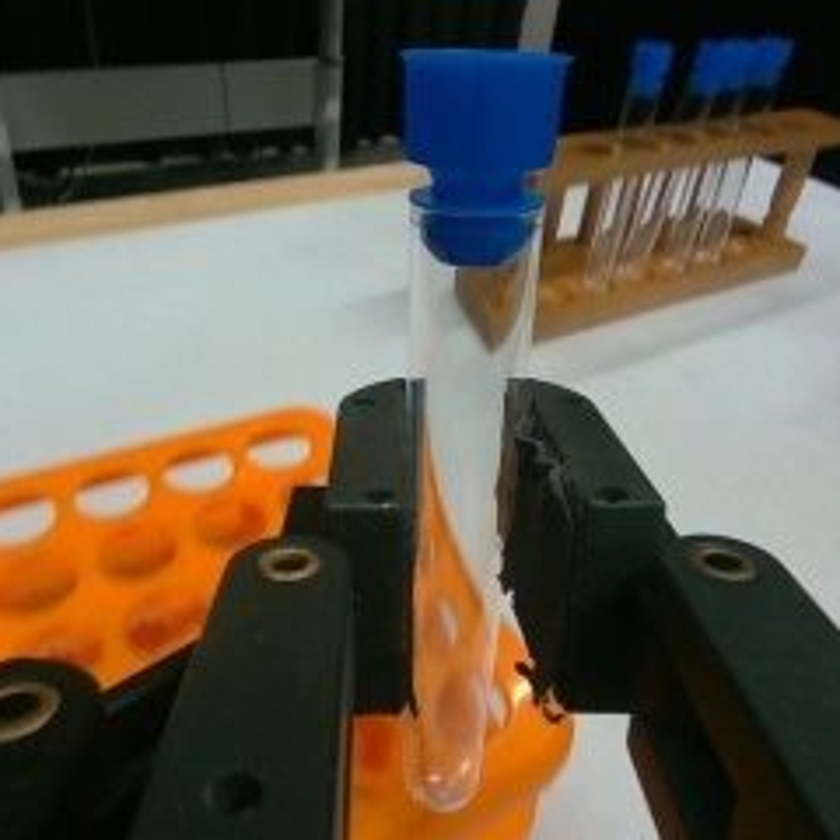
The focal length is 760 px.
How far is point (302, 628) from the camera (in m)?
0.063
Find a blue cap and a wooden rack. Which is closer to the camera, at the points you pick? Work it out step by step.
Blue cap: at (484, 96), depth ≈ 5.7 cm
Wooden rack: at (799, 131), depth ≈ 40.4 cm
Compare the depths: 5.7 < 40.4
Answer: blue cap
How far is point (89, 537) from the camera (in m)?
0.176
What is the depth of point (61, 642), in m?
0.154
